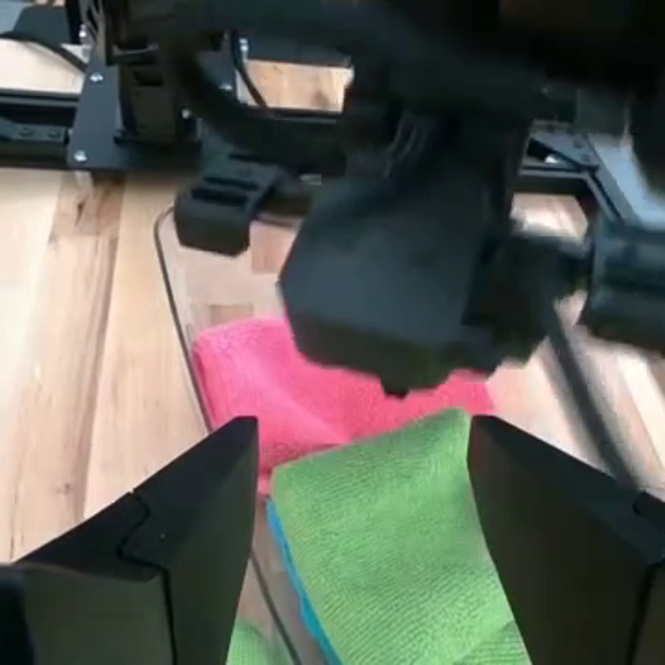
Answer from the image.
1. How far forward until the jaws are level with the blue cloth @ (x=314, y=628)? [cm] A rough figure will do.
9 centimeters
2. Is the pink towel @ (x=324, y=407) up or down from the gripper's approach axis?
down
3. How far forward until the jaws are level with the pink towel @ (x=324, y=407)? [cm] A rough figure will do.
18 centimeters
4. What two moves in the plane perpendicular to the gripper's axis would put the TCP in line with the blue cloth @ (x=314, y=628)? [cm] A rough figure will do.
left 1 centimeter, down 14 centimeters
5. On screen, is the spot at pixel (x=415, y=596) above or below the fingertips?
below
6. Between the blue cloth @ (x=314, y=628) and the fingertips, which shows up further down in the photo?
the blue cloth @ (x=314, y=628)
